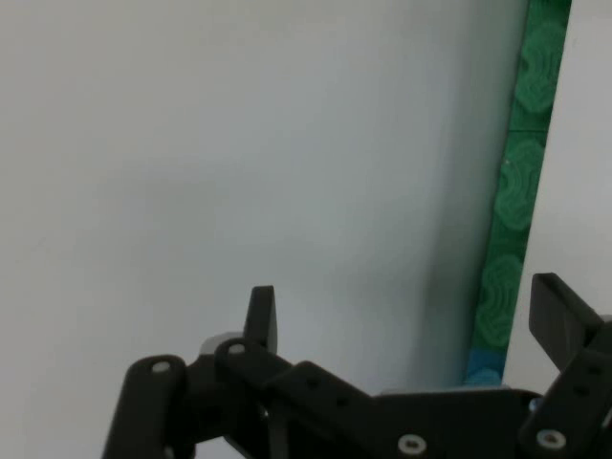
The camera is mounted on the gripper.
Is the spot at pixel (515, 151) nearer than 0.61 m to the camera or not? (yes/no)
no
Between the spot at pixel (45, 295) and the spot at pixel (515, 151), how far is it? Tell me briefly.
That's roughly 0.621 m.
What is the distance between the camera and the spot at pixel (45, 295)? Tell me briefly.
I'd estimate 0.376 m.
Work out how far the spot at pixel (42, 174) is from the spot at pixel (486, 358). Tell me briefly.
It comes to 0.622 m.
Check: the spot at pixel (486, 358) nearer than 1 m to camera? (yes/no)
yes
